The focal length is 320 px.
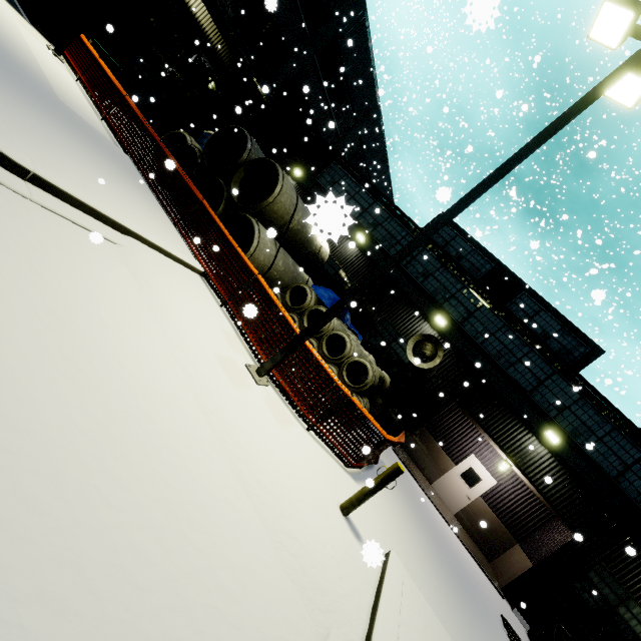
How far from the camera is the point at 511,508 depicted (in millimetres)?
14078

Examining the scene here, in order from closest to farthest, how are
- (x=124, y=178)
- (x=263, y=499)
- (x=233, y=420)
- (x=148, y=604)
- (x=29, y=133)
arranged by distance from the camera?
(x=148, y=604)
(x=263, y=499)
(x=233, y=420)
(x=29, y=133)
(x=124, y=178)

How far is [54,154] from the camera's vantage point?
564cm

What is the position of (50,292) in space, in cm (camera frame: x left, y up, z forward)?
(305, 31, 362)

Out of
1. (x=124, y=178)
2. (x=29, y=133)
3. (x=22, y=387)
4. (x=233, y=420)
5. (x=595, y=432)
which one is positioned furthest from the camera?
(x=595, y=432)

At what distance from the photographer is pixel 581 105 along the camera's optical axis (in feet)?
19.6

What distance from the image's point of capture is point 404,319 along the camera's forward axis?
15.4 m

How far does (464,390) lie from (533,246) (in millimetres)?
11374

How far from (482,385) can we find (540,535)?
21.1 feet

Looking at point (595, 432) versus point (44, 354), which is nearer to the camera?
point (44, 354)

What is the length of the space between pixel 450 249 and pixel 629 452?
1191 centimetres

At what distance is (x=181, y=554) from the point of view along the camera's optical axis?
277 centimetres

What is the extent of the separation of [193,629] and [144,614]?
435 mm

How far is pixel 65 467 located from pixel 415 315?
1438 cm

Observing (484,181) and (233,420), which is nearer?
(233,420)

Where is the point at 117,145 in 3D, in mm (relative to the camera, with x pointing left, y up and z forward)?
(6734, 5802, 10641)

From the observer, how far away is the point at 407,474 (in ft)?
42.0

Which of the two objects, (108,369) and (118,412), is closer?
(118,412)

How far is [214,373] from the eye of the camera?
17.3 feet

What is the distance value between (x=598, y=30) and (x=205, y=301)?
9851mm

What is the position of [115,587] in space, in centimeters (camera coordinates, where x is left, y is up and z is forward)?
(142, -184, 221)

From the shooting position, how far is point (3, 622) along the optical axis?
5.57 ft

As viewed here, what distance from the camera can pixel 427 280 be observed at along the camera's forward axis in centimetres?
1560
